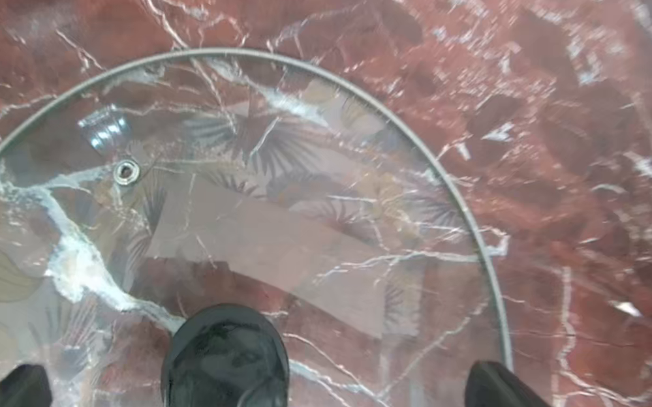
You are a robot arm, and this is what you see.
**Tell me the distance from the camera to the point at (x=292, y=364). Answer in cm. Answer in a sentence.**
The camera sees the point at (x=292, y=364) at a depth of 19.3 cm.

**does the camera sit more than 10 cm from the point at (x=374, y=405)
(Y/N)**
Y.

**How far away does the point at (x=190, y=199) sit from the point where this was shot, in cm? Tell me briefly.**
The depth of the point at (x=190, y=199) is 18.6 cm.

**Is the point at (x=329, y=353) in excess of 8 cm from the lens? (Y/N)**
Y.

**In this picture, how far from the camera is the point at (x=418, y=284), in cm? Answer in a sentence.**
The distance between the lens and the point at (x=418, y=284) is 21.1 cm.

**What's farther from the viewpoint: the point at (x=647, y=167) or the point at (x=394, y=357)? Answer in a sentence.**
Between the point at (x=394, y=357) and the point at (x=647, y=167), the one that lies farther from the camera is the point at (x=647, y=167).

**distance the point at (x=394, y=357) and the point at (x=190, y=199)
Answer in cm. Answer in a sentence.**
The real-world distance between the point at (x=394, y=357) and the point at (x=190, y=199) is approximately 10.7 cm.

**Kindly provide the distance between the point at (x=329, y=353) and the point at (x=292, y=364). Answer in cm. Answer in a sentence.**
The distance separating the point at (x=329, y=353) and the point at (x=292, y=364) is roughly 1.6 cm.

